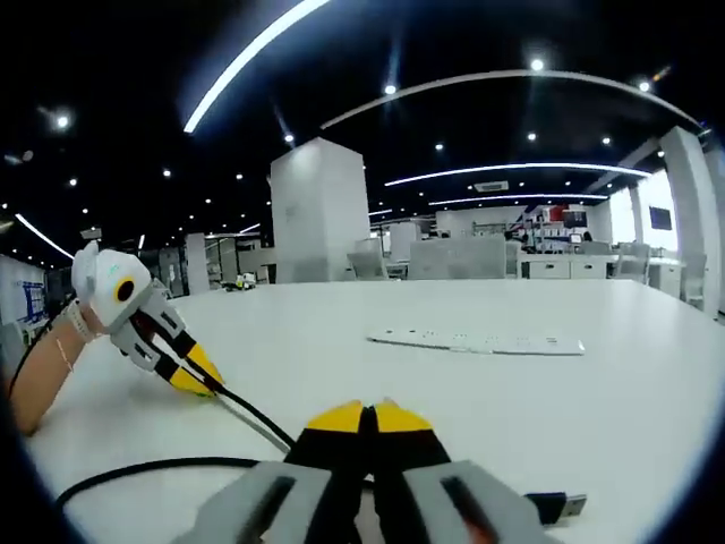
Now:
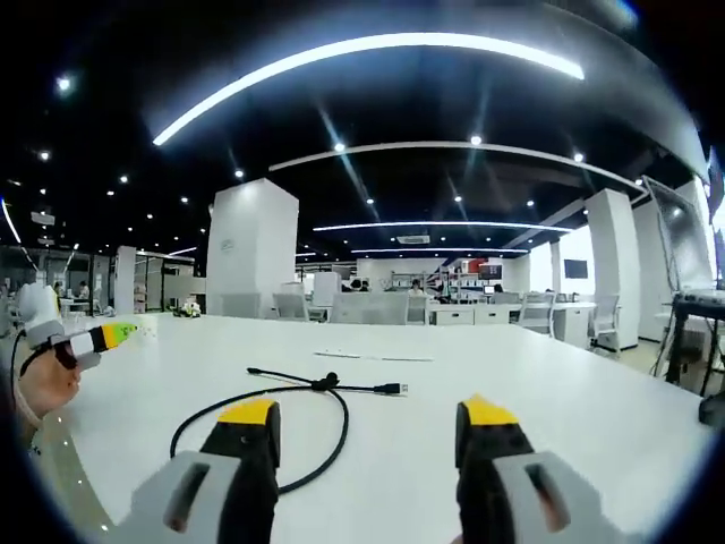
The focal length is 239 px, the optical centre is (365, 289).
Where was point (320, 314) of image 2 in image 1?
[401, 271]
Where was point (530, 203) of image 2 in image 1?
[605, 141]
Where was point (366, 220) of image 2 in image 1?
[438, 168]
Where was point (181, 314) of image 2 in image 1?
[233, 288]
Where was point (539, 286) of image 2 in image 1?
[623, 237]
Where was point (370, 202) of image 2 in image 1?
[439, 148]
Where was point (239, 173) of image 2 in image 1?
[289, 138]
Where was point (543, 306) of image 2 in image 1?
[638, 259]
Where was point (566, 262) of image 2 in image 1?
[652, 210]
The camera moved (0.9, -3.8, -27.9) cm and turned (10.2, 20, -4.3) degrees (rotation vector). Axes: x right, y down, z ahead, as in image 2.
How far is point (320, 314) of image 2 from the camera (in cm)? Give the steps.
Match in image 1: (401, 271)
Lens distortion: small
Without the rotation = (401, 271) rotated by (-10.2, -20, 4.3) degrees = (316, 314)
Parallax in x = 316 - 320 = -4 px, too small to triangulate
Estimated depth ~ 280.2 cm
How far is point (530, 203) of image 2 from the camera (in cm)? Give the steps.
Match in image 1: (605, 141)
Lens distortion: too large to triangulate
Estimated depth ~ 367.2 cm
